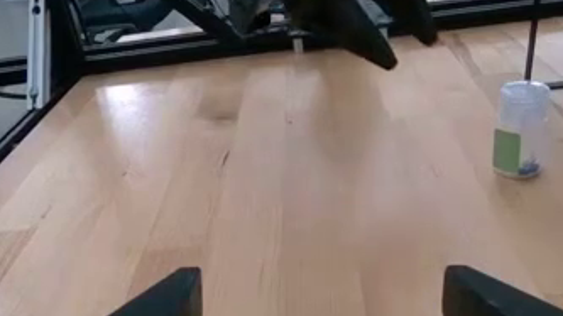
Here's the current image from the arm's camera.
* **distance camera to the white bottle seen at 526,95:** 36.2 cm
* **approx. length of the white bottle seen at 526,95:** 6.6 cm
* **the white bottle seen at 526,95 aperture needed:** 3.4 cm
